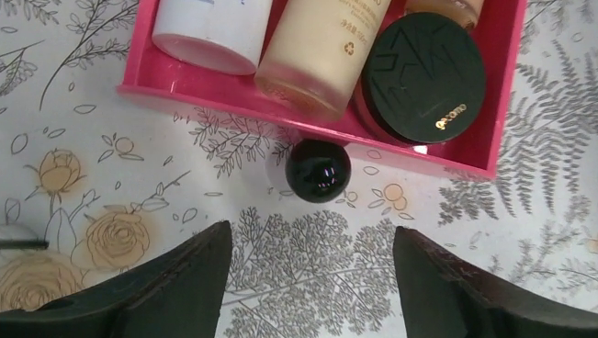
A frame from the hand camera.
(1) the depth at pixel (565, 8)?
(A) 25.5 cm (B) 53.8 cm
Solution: (A)
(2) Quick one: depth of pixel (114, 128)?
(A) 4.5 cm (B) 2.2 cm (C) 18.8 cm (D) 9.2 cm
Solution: (C)
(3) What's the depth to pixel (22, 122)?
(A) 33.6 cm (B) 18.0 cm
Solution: (B)
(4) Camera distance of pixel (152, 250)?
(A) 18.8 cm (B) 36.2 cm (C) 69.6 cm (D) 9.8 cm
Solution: (A)
